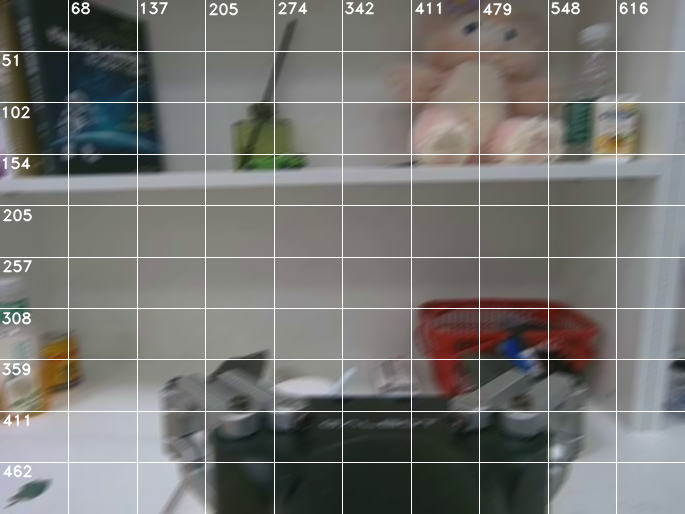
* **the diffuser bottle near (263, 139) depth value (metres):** 0.696
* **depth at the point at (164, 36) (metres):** 0.710
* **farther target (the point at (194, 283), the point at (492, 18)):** point at (194, 283)
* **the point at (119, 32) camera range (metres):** 0.661
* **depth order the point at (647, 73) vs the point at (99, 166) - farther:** point at (99, 166)
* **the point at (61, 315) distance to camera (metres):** 0.818
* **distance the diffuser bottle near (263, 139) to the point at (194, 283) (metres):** 0.300
